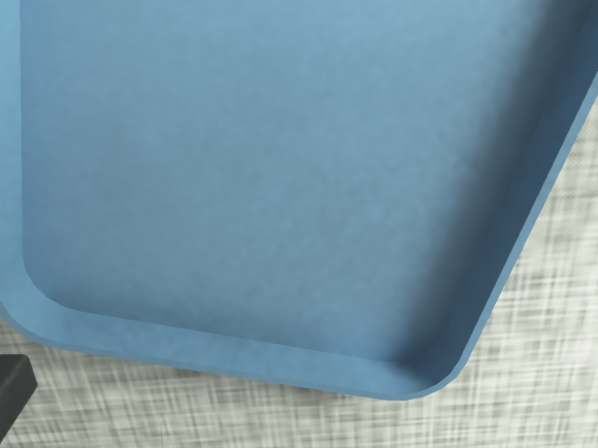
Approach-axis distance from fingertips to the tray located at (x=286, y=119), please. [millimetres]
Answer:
Estimated 151 mm.
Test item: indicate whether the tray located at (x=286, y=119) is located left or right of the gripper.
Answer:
I'd say left.
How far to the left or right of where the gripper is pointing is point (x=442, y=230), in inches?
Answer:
Looks like 2.7 in right.
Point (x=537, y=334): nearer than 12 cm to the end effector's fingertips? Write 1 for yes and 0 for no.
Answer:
0
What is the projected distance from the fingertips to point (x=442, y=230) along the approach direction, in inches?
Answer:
I'd say 6.0 in.
